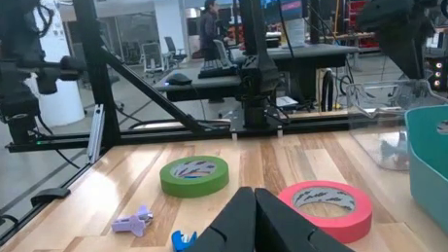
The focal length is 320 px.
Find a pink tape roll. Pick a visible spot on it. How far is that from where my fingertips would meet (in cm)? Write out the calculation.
Where the fingertips would meet: at (255, 199), depth ≈ 10.9 cm
Pink tape roll: at (347, 228), depth ≈ 36.0 cm
Ahead = object depth - fingertip depth = 36.0 - 10.9 = 25.1 cm
Right of the fingertips ≈ 13.0 cm
Down from the fingertips ≈ 7.5 cm
Straight-line distance = sqrt(ahead^2 + right^2 + down^2) = sqrt(25.1^2 + 13.0^2 + 7.5^2) = 29.2 cm
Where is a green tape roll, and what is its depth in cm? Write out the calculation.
Pixel: (194, 177)
Opposite edges: (160, 180), (228, 173)
Size in the image = sqrt((228 - 160)^2 + (180 - 173)^2) = 68 px
True size ≈ 11.3 cm
Distance from the camera = focal length * true size / size in the image = 320 * 11.3 / 68 = 53.2 cm
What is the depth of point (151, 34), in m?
4.642
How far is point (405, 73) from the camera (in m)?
0.468
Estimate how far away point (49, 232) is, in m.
0.444
